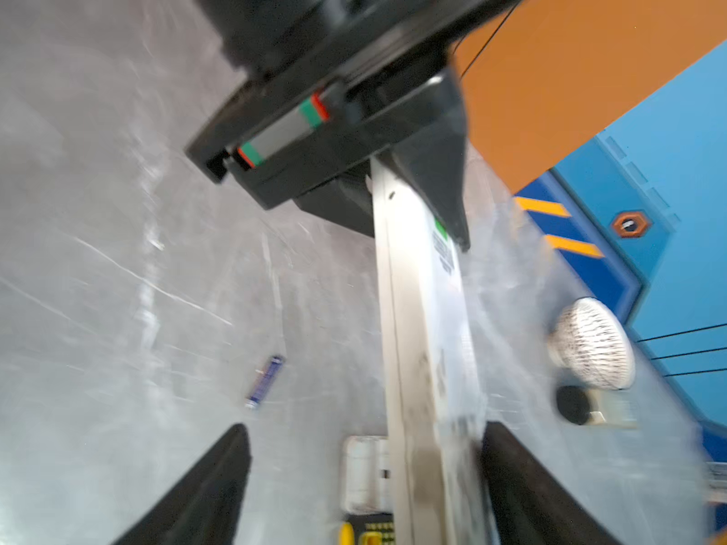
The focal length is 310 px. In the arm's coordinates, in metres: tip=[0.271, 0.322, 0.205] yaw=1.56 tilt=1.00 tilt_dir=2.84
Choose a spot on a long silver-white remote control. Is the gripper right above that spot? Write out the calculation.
Long silver-white remote control: pixel (425, 331)
Spot straight below the gripper: (361, 438)
Error right in the image ~ 0.004 m
Error up in the image ~ 0.024 m
Image right, in the arm's axes = (cos(yaw), sin(yaw)) = (cos(1.56), sin(1.56)) = (0.011, 1.000)
Image up, in the arm's axes = (-sin(yaw), cos(yaw)) = (-1.000, 0.011)
Move = error right * image right + error up * image up = 0.004 * (0.011, 1.000) + 0.024 * (-1.000, 0.011) = (-0.024, 0.004) m
New position = tip + move = (0.271, 0.322) + (-0.024, 0.004) = (0.247, 0.326) m
Length of the move = sqrt((-0.024)**2 + 0.004**2) = 0.024 m
Lined up (within 0.02 m)? 0.024 >= 0.02, so no
